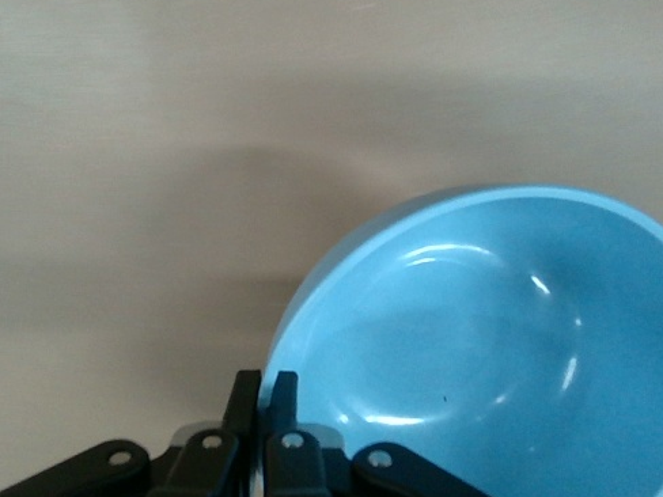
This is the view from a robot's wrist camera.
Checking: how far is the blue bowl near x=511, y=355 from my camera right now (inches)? 7.7 in or so.
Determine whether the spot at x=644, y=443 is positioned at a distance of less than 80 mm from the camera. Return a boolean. False
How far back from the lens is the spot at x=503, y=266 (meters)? Somewhere near 0.187 m.
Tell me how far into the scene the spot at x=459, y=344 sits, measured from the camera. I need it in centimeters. 19.5 cm from the camera.
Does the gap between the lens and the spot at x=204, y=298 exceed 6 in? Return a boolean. True
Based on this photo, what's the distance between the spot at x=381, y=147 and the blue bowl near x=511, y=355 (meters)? 0.102 m
